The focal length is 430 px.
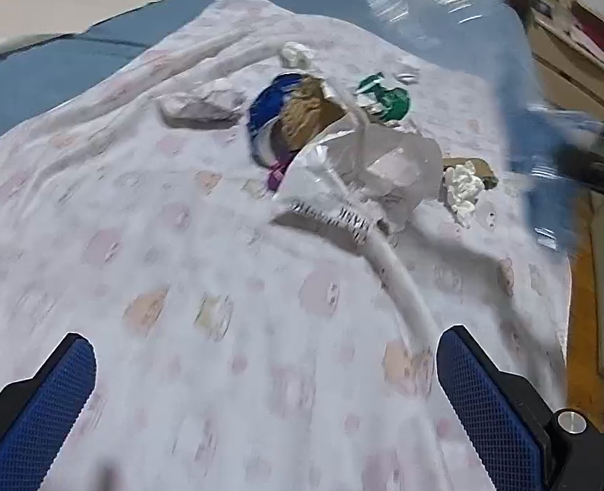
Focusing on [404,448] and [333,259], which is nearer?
[404,448]

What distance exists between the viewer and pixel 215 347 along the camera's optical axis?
0.213 metres

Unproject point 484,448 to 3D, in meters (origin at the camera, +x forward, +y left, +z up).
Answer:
(0.087, -0.044, -0.048)

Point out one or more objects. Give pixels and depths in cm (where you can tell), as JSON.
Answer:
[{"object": "clear bag", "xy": [369, 171]}, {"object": "green wrapper", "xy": [386, 97], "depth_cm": 39.6}, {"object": "white patterned blanket", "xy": [193, 332], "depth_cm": 21.6}]

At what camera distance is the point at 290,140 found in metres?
0.351

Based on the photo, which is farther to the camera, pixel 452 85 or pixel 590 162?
pixel 452 85

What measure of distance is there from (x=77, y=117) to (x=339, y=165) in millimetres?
237

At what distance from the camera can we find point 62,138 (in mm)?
317

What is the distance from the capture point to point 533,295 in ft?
1.087

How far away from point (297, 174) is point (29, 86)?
315 millimetres

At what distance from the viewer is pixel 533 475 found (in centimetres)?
6.5

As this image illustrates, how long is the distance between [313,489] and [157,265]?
0.156 m

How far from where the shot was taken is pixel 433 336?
9.45 inches

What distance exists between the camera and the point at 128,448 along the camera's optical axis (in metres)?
0.160

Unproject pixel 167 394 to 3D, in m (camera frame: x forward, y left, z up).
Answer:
(0.184, 0.061, -0.070)

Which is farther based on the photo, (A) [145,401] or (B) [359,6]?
(B) [359,6]

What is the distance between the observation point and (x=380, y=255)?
0.964ft

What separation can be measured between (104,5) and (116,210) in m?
0.480
